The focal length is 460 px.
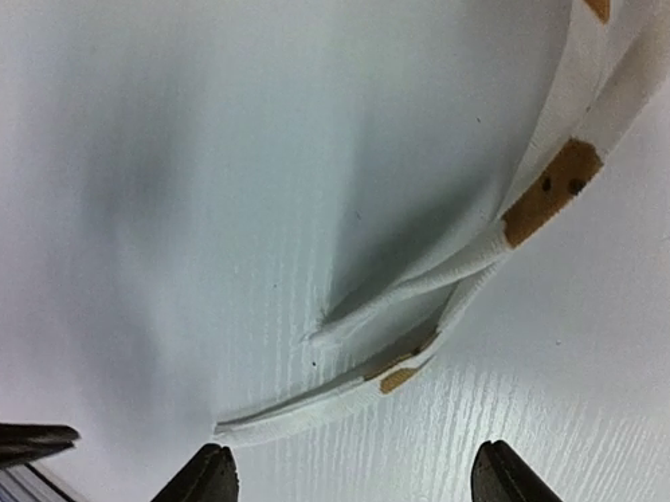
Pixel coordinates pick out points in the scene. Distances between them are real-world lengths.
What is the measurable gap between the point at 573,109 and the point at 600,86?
1.1cm

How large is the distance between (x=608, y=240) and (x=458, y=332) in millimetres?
54

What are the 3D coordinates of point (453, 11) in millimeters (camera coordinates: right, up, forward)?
(36, 74, 127)

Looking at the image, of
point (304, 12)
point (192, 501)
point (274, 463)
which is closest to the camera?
point (192, 501)

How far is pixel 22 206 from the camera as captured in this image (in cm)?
22.6

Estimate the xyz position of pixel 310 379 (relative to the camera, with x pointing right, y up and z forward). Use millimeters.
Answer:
(-9, -46, 162)

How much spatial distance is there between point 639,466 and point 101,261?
0.24 meters

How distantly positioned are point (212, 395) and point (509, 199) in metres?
0.14

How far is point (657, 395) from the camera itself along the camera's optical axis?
0.12 metres

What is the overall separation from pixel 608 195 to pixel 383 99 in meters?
0.07

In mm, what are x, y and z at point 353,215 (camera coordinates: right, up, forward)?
(6, 11, 148)

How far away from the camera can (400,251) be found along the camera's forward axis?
5.65 inches

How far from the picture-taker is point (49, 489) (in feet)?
0.85

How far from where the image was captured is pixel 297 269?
0.520 feet

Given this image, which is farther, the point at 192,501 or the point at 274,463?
the point at 274,463

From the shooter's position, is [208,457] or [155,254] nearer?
[208,457]

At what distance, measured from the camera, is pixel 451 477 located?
0.15 meters

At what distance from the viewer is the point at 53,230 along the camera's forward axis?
8.44 inches

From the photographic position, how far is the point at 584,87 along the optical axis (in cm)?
11.5

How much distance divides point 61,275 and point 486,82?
220mm

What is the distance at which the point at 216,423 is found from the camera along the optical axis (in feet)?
0.60

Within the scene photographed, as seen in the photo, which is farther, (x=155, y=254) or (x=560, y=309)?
(x=155, y=254)

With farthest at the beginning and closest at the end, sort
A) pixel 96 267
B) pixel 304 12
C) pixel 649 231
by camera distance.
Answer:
pixel 96 267
pixel 304 12
pixel 649 231
